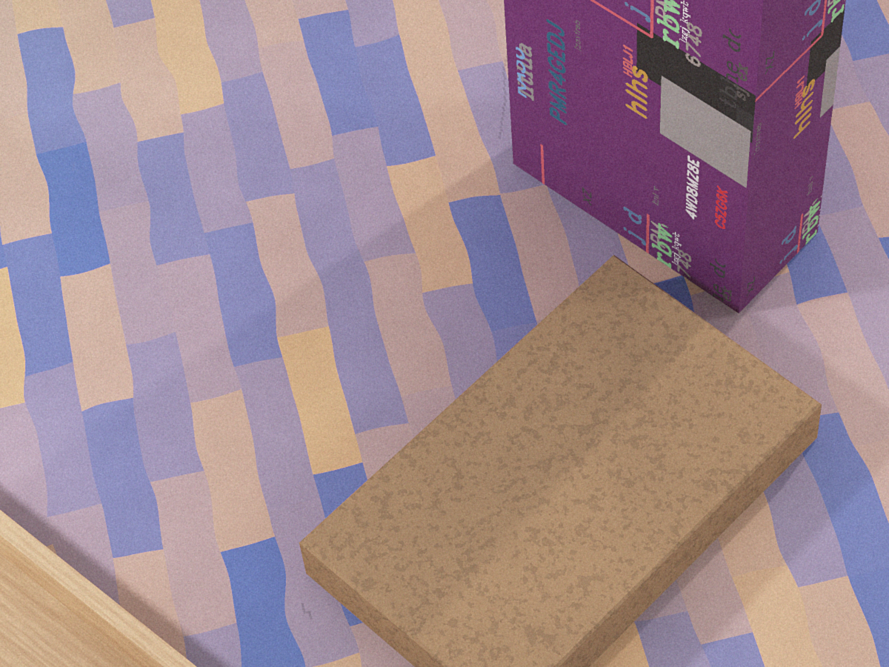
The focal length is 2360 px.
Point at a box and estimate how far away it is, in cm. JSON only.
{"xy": [563, 485], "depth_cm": 68.6}
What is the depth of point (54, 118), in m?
0.80
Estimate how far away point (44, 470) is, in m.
0.72
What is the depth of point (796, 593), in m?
0.69
